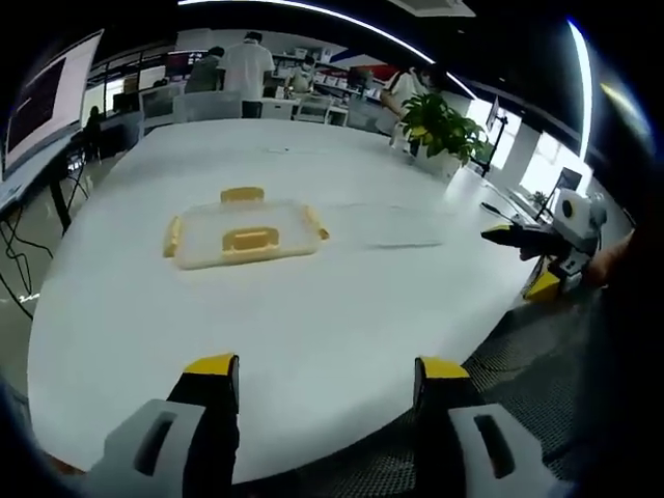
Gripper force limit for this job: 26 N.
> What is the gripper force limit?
26 N
> Looking at this photo, is the white oval tabletop at pixel (x=311, y=332) or point (x=200, y=403) farther from where the picture was taken?
the white oval tabletop at pixel (x=311, y=332)
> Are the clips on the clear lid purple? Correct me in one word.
Yellow
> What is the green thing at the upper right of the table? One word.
Plant
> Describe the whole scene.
A wide-angle view looks across a white table in an office-like room, with gripper jaws at the bottom edge. A clear lid with coloured clips lies on the table, and a potted plant stands near the far right. Several people are in the background under bright strip lights.
